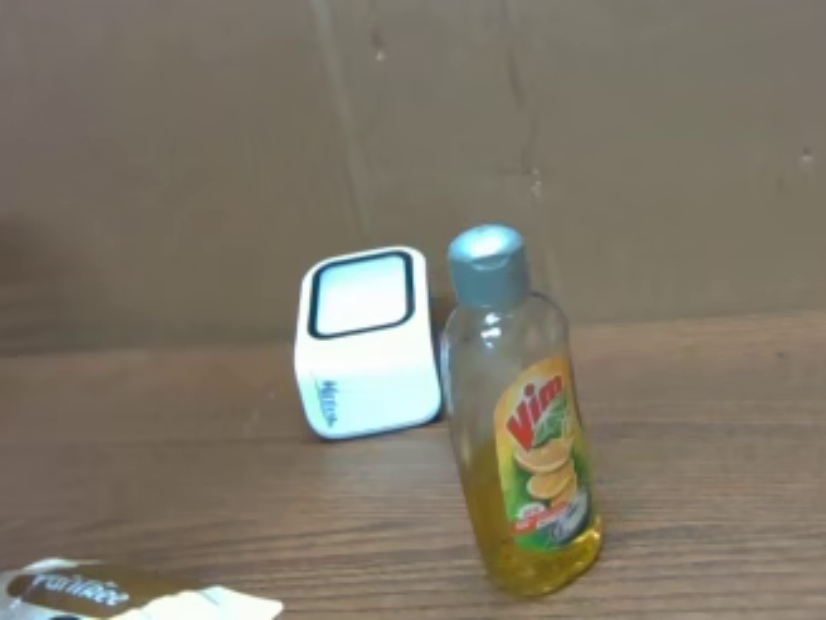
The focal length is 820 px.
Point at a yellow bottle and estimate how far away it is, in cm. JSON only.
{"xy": [522, 452], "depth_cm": 34.2}
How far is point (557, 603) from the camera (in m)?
0.37
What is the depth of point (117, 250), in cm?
72.6
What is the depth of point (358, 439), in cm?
53.3
